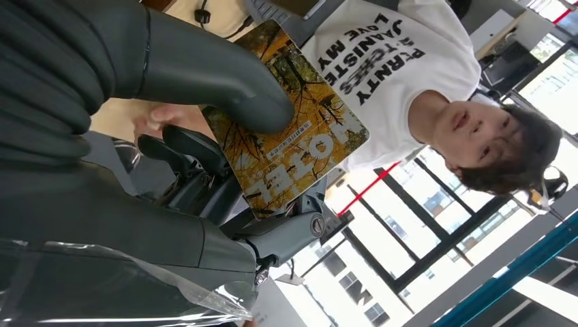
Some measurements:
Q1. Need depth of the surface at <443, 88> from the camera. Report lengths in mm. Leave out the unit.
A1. 688

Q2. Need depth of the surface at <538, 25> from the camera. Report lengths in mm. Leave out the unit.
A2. 2242

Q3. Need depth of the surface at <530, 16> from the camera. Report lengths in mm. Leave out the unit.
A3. 2232

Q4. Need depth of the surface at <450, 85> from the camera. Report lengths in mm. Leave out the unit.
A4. 689

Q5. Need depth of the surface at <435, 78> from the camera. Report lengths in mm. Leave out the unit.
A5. 683

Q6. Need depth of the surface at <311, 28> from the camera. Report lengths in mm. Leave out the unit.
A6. 636

